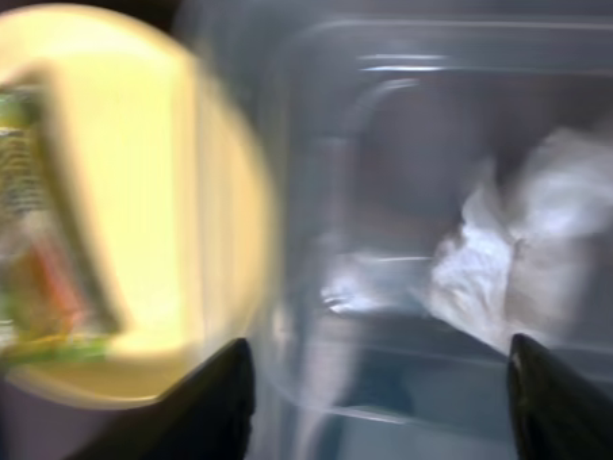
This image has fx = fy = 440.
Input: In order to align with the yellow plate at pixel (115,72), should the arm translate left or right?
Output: left
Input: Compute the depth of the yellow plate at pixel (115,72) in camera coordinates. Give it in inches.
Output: 8.3 in
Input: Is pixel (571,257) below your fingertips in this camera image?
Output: no
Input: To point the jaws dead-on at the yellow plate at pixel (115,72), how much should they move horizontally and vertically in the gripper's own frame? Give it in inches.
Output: left: 4.9 in, then up: 1.8 in
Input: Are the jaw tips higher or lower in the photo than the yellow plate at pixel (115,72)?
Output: lower
